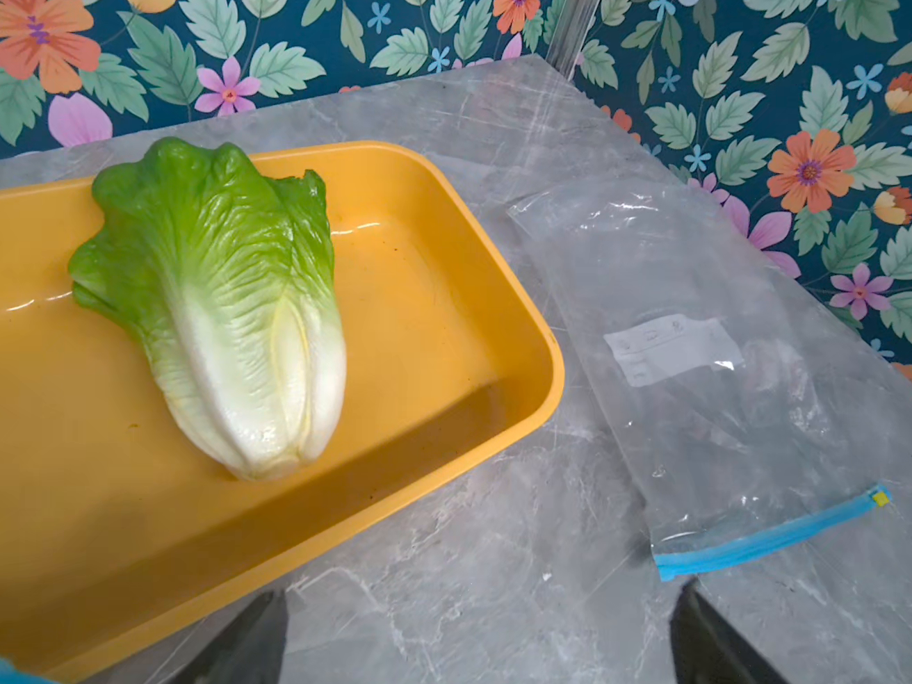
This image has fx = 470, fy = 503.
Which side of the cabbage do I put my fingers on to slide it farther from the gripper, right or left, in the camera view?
right
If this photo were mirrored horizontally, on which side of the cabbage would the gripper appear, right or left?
left
